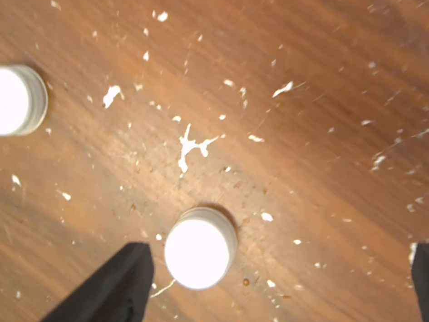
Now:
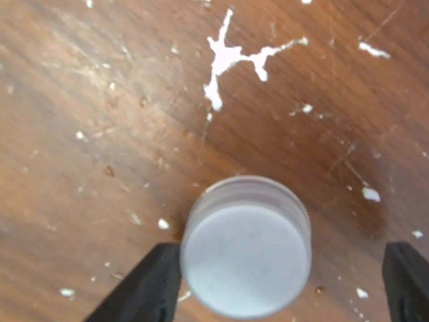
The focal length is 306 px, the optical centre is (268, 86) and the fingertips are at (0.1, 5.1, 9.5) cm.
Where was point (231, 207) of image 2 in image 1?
[186, 220]
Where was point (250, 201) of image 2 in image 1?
[197, 217]
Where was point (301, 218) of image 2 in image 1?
[226, 228]
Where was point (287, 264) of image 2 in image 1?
[217, 254]
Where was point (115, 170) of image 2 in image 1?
[136, 206]
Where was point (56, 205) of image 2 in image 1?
[107, 226]
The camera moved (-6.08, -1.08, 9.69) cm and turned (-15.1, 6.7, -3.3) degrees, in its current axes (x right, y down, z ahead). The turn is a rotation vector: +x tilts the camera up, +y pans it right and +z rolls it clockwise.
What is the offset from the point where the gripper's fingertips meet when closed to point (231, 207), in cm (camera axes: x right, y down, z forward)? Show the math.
In image 1: (186, 220)
Lens distortion: small
Without the rotation = (186, 220) rotated by (15.1, -6.7, 3.3) degrees = (149, 130)
Parallax in x = 149 − 231 = -82 px
Pixels from centre = 149 − 268 = -119 px
Depth = (focal length × move right − pixels from centre × move ahead) / parallax = (306 × (-6.08) − (-119) × 9.69) / (-82) = (-1860.48 − (-1153.11)) / (-82) = -707.37 / (-82) = 8.6 cm
Right of the camera ≈ -1.1 cm
Down from the camera ≈ 3.2 cm
Offset = (right, down, depth) − fingertips = (-1.1, 3.2, 8.6) − (0.1, 5.1, 9.5) = (-1.2, -1.9, -0.9) cm
Would closing now pinch that exact spot? no
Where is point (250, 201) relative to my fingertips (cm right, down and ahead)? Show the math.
In image 1: (197, 217)
Lens distortion: small
Without the rotation = (197, 217) rotated by (15.1, -6.7, 3.3) degrees = (160, 127)
Parallax in x = 160 − 250 = -90 px
Pixels from centre = 160 − 268 = -108 px
Depth = (focal length × move right − pixels from centre × move ahead) / parallax = (306 × (-6.08) − (-108) × 9.69) / (-90) = (-1860.48 − (-1046.52)) / (-90) = -813.96 / (-90) = 9.0 cm
Right of the camera ≈ -0.5 cm
Down from the camera ≈ 3.2 cm
Offset = (right, down, depth) − fingertips = (-0.5, 3.2, 9.0) − (0.1, 5.1, 9.5) = (-0.6, -1.9, -0.5) cm
Would closing now pinch that exact spot? no
